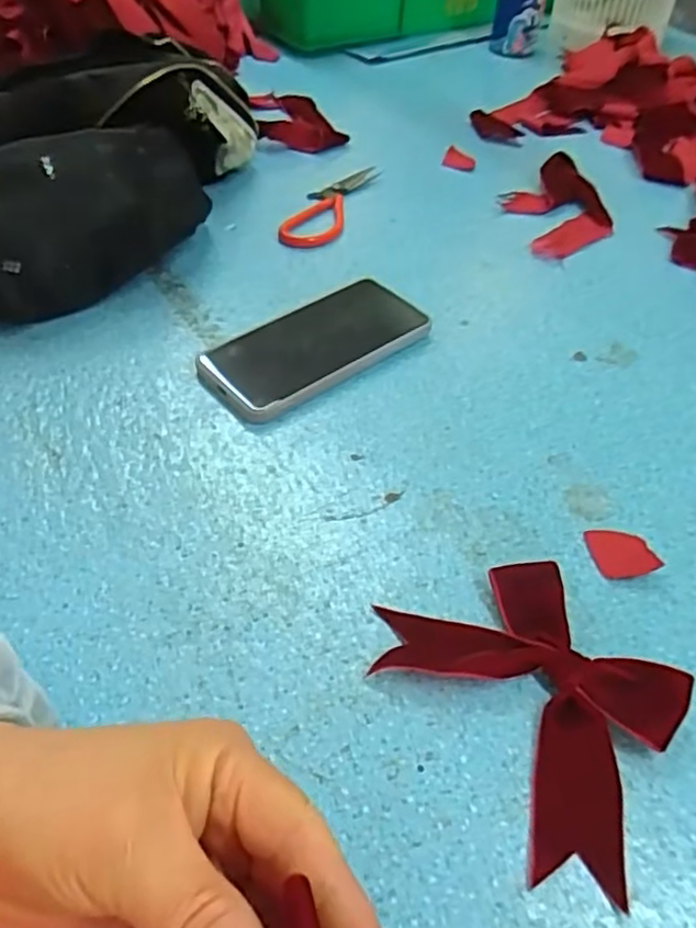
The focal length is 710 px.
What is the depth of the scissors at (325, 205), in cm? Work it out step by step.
Opposite edges: (370, 167), (292, 248)
Actual size across the view ≈ 10.4 cm
Size in pixels = √((370 − 292)² + (248 − 167)²) = 112 px
Depth = focal length × actual size / size in pixels = 710 × 10.4 / 112 = 65.9 cm
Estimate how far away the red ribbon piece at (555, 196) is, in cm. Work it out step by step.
Opposite edges: (550, 156), (607, 238)
Actual size across the view ≈ 9.2 cm
Size in pixels = √((607 − 550)² + (238 − 156)²) = 100 px
Depth = focal length × actual size / size in pixels = 710 × 9.2 / 100 = 65.3 cm
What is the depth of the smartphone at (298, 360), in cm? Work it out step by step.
Opposite edges: (215, 397), (408, 302)
Actual size across the view ≈ 15.2 cm
Size in pixels = √((408 − 215)² + (397 − 302)²) = 215 px
Depth = focal length × actual size / size in pixels = 710 × 15.2 / 215 = 50.2 cm
